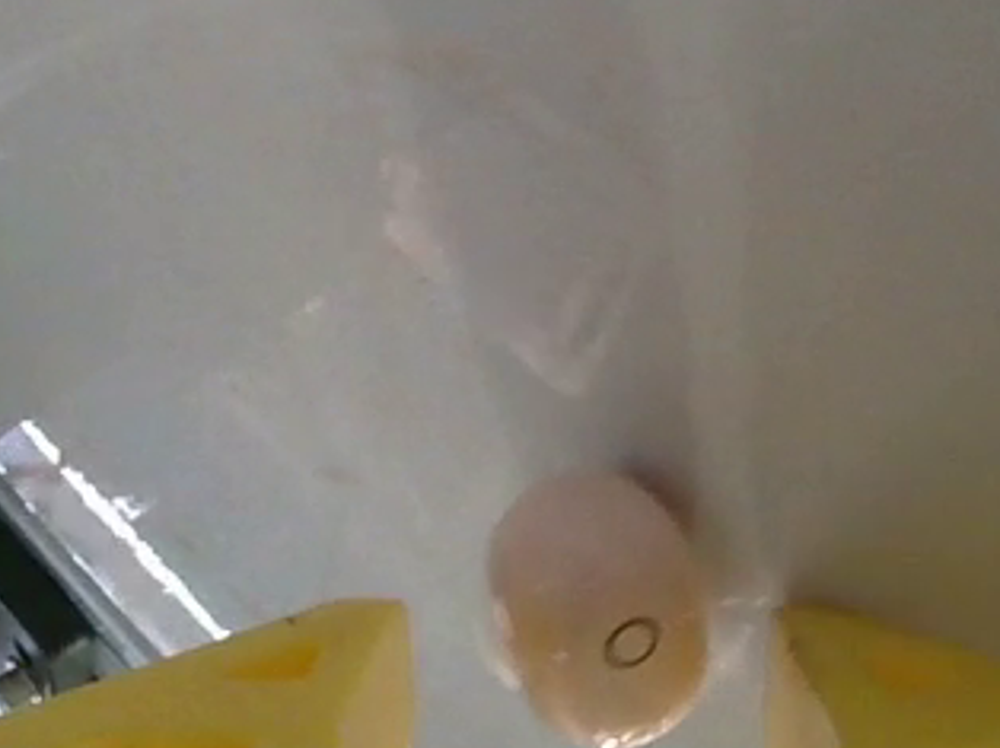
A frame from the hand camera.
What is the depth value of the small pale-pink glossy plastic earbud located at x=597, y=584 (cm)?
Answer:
8.7 cm
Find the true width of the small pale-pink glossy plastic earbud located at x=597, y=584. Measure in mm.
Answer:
15 mm
